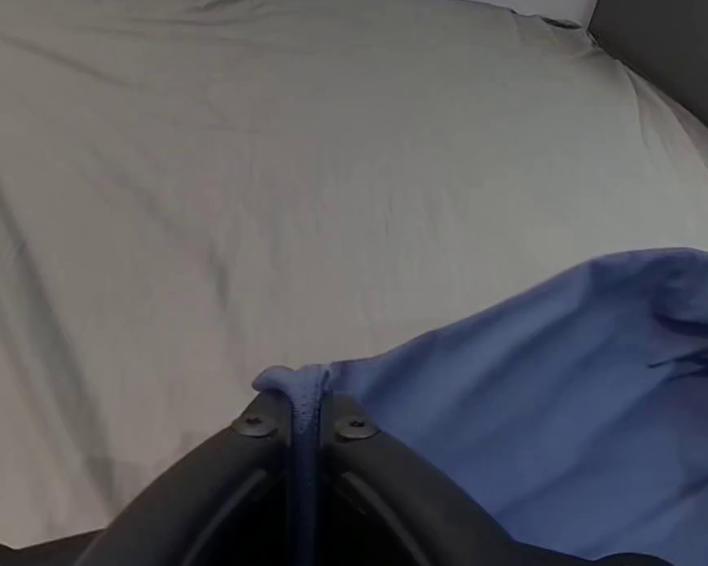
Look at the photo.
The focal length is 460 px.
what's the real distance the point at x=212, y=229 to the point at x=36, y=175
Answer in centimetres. 18.1 centimetres.
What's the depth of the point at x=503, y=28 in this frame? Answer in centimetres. 104.5 centimetres.
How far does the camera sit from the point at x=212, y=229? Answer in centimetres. 36.7 centimetres.
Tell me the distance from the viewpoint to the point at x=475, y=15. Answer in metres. 1.081 metres.
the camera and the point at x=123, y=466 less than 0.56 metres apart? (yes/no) Yes.
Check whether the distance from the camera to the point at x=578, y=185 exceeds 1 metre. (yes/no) No.
